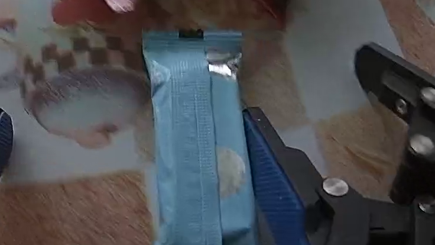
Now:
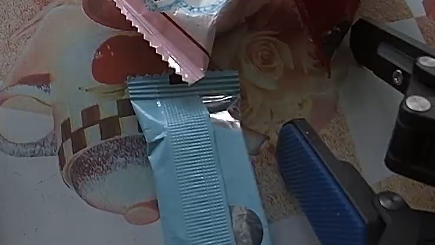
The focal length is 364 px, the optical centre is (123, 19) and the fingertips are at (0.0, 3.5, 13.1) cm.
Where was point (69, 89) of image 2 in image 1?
[31, 30]
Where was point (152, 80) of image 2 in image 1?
[104, 21]
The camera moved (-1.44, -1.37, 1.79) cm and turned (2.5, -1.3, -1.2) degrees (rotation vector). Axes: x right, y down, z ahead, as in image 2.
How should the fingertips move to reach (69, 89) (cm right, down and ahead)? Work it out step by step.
In image 1: (31, 30)
Lens distortion: small
With the camera's turn undone = (31, 30) rotated by (-2.5, 1.3, 1.2) degrees = (39, 44)
Parallax in y = 44 − 89 = -45 px
Pixels from centre = 44 − 19 = 25 px
Depth = (focal length × move down − pixels from centre × move ahead) / parallax = (364 × (-1.37) − 25 × 1.79) / (-45) = (-498.68 − 44.75) / (-45) = -543.43 / (-45) = 12.1 cm
Right of the camera = (x − centre x) × depth / focal length = (69 − 123) × 12.1 / 364 = -1.8 cm
Down from the camera = (y − centre y) × depth / focal length = (89 − 19) × 12.1 / 364 = 2.3 cm
Offset = (right, down, depth) − fingertips = (-1.8, 2.3, 12.1) − (0.0, 3.5, 13.1) = (-1.8, -1.2, -1.0) cm
Is that point where the fingertips would close? maybe
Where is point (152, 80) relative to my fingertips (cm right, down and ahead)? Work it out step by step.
In image 1: (104, 21)
Lens distortion: small
With the camera's turn undone = (104, 21) rotated by (-2.5, 1.3, 1.2) degrees = (112, 37)
Parallax in y = 37 − 80 = -43 px
Pixels from centre = 37 − 19 = 18 px
Depth = (focal length × move down − pixels from centre × move ahead) / parallax = (364 × (-1.37) − 18 × 1.79) / (-43) = (-498.68 − 32.22) / (-43) = -530.9 / (-43) = 12.3 cm
Right of the camera = (x − centre x) × depth / focal length = (152 − 123) × 12.3 / 364 = 1.0 cm
Down from the camera = (y − centre y) × depth / focal length = (80 − 19) × 12.3 / 364 = 2.1 cm
Offset = (right, down, depth) − fingertips = (1.0, 2.1, 12.3) − (0.0, 3.5, 13.1) = (1.0, -1.4, -0.8) cm
Is that point where the fingertips would close? maybe
